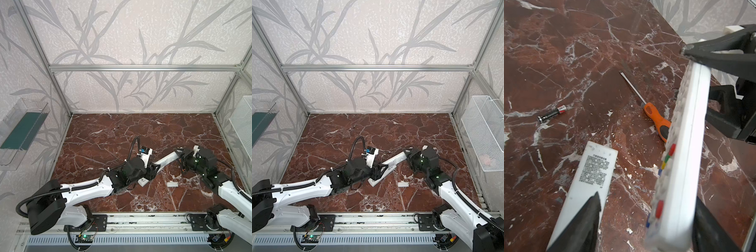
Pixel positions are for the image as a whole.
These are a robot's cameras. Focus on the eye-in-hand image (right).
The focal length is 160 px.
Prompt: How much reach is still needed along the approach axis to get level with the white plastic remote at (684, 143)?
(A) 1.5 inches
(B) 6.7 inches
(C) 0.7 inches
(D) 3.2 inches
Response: (C)

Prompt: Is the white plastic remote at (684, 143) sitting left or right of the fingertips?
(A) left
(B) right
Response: (B)

